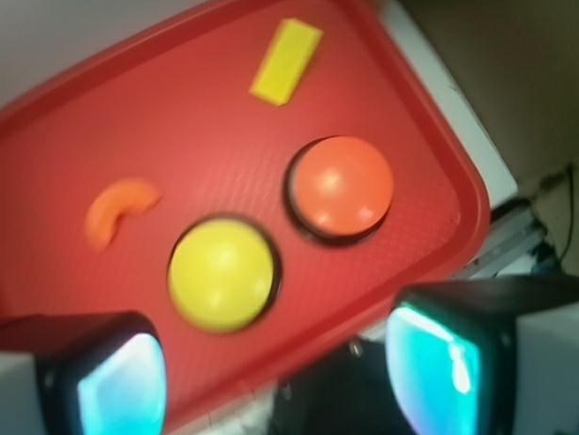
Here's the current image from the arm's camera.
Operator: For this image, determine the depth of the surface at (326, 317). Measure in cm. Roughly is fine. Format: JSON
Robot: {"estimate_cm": 24}
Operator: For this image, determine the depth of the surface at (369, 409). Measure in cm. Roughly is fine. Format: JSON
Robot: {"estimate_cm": 21}
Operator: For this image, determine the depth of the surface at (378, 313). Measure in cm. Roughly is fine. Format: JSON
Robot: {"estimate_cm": 24}
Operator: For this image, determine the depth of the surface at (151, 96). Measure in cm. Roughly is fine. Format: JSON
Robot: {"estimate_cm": 26}
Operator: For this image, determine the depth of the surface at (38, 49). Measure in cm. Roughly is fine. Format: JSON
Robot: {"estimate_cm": 25}
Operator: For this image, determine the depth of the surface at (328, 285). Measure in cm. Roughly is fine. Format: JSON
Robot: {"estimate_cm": 25}
